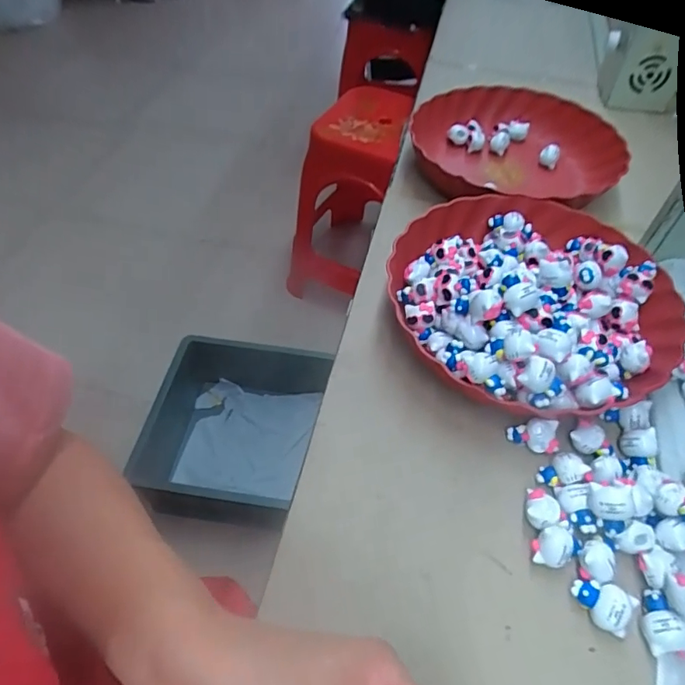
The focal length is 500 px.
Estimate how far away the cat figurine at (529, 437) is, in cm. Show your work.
Edge pixels: (506, 436), (556, 436)
True size ≈ 3.8 cm
Apparent size = 556 - 506 = 50 px
Distance = focal length * true size / apparent size = 500 * 3.8 / 50 = 38.0 cm
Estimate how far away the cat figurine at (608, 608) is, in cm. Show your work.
Edge pixels: (570, 588), (631, 619)
True size ≈ 4.2 cm
Apparent size = sqrt((631 - 570)^2 + (619 - 588)^2) = 68 px
Distance = focal length * true size / apparent size = 500 * 4.2 / 68 = 30.9 cm
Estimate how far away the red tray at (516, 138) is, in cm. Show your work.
Edge pixels: (410, 137), (629, 152)
True size ≈ 26.5 cm
Apparent size = sqrt((629 - 410)^2 + (152 - 137)^2) = 220 px
Distance = focal length * true size / apparent size = 500 * 26.5 / 220 = 60.2 cm
